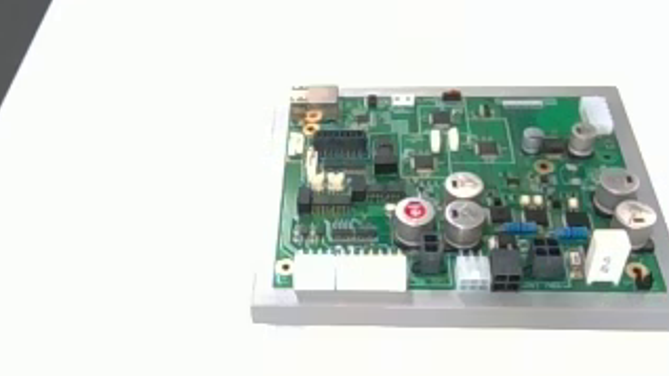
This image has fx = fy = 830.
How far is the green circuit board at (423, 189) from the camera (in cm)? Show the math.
Actual size ≈ 16.2 cm
Opposite edges: (282, 187), (595, 193)
Size in the image = √((595 - 282)² + (193 - 187)²) = 313 px
Distance from the camera = focal length · actual size / size in the image = 830 · 16.2 / 313 = 43.0 cm
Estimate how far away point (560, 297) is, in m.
0.37
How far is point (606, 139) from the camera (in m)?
0.45
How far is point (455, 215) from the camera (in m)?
0.40
